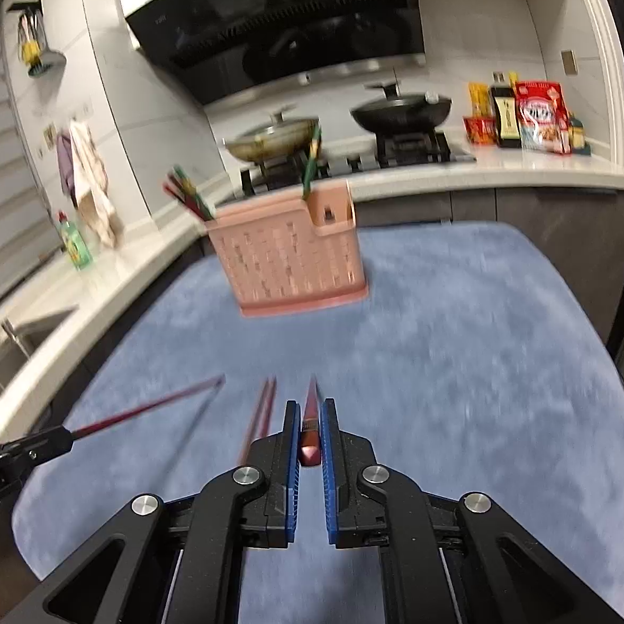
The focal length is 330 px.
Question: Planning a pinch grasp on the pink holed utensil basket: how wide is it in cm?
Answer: 18 centimetres

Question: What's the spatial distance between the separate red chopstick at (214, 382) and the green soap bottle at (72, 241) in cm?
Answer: 96 centimetres

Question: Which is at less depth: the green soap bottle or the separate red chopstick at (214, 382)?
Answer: The separate red chopstick

